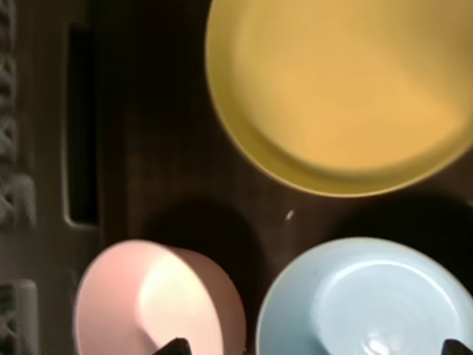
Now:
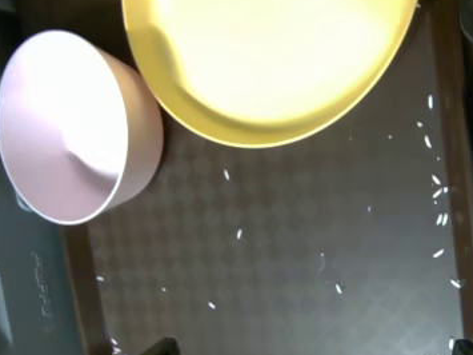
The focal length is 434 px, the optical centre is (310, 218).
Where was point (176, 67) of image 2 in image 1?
[250, 103]
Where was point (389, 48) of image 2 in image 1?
out of view
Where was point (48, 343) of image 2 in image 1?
out of view
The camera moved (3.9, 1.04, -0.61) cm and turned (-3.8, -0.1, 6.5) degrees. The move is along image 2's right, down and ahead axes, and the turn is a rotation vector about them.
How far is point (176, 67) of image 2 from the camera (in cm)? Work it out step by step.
Same point in image 1: (250, 103)
Lens distortion: small
Without the rotation = (250, 103) rotated by (3.8, 0.1, -6.5) degrees = (235, 79)
Disparity in x = 235 − 176 = 59 px
Pixels from centre = 235 − 310 = -75 px
Depth = (focal length × move right − pixels from centre × move ahead) / disparity = (434 × 3.9 − (-75) × (-0.61)) / 59 = (1692.6 − 45.75) / 59 = 1646.85 / 59 = 27.9 cm
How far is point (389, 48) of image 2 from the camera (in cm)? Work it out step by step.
Same point in image 1: out of view, so can't triangulate
Depth ≈ 22.0 cm
